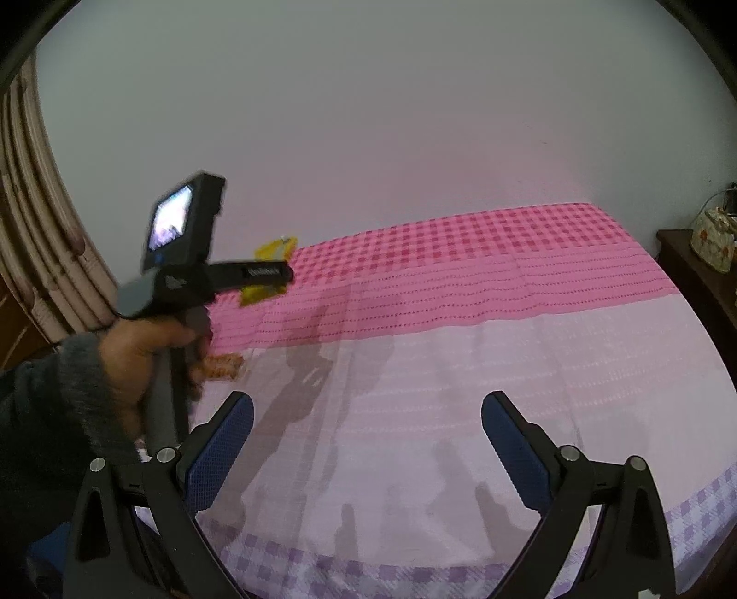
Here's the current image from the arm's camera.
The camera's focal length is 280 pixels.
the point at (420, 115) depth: 39.8 cm
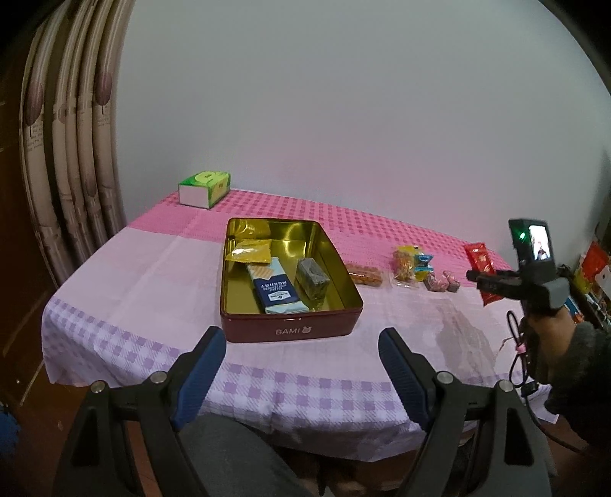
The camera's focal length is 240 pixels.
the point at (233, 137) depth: 60.0 cm
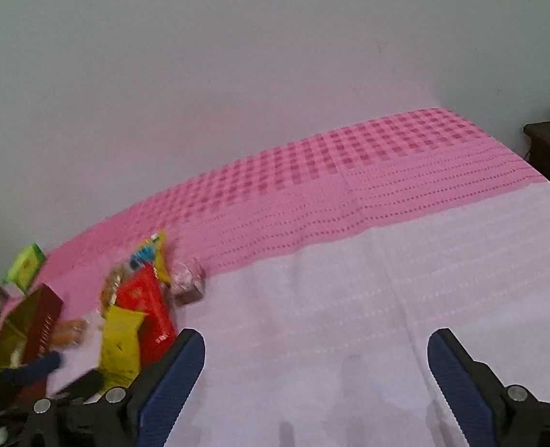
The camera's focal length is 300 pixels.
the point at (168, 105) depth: 49.6 cm
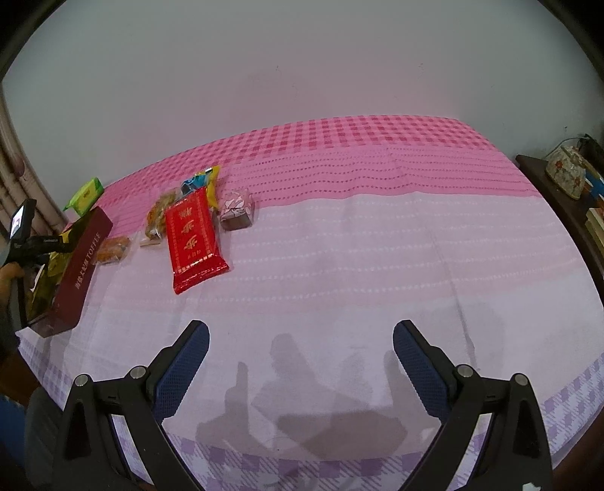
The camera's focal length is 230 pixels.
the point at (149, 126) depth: 43.0 cm
